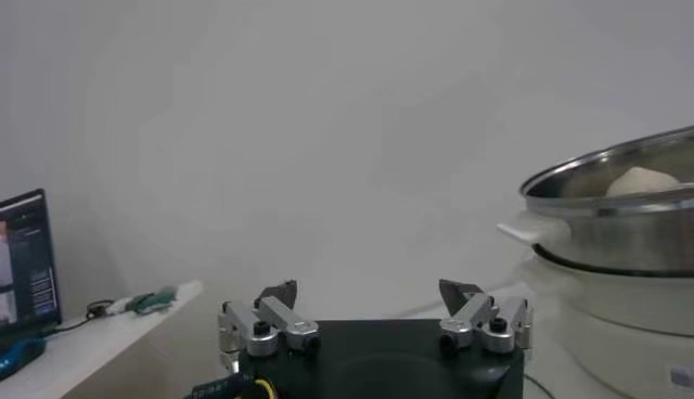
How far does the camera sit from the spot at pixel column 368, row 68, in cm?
Maybe 65.6 cm.

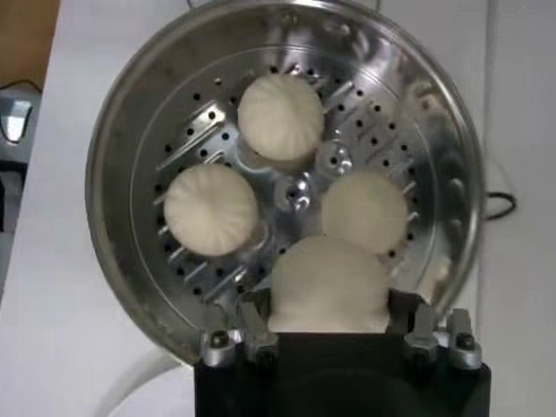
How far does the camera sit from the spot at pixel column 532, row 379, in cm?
Maybe 46.9 cm.

